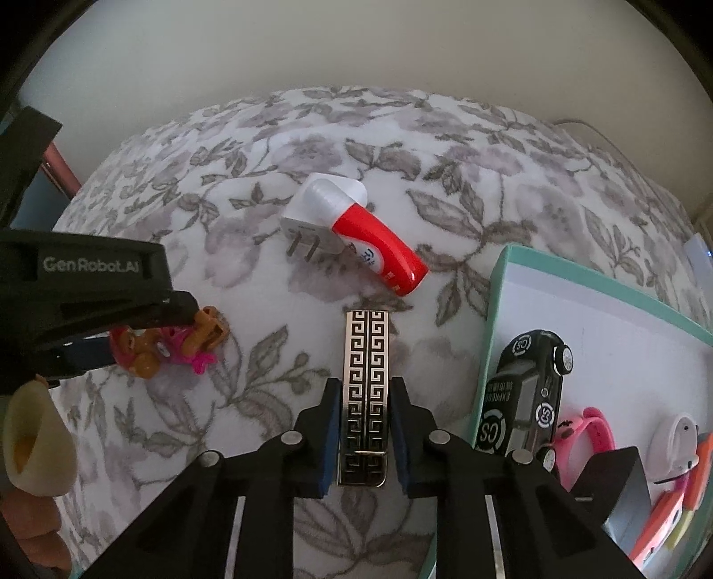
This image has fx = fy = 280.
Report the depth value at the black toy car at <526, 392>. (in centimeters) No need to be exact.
9 cm.
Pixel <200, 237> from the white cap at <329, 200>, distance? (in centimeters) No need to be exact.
13 cm.
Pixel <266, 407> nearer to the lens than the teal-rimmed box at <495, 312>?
No.
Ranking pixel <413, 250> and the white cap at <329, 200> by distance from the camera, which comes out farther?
Pixel <413, 250>.
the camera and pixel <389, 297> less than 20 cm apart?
Yes.
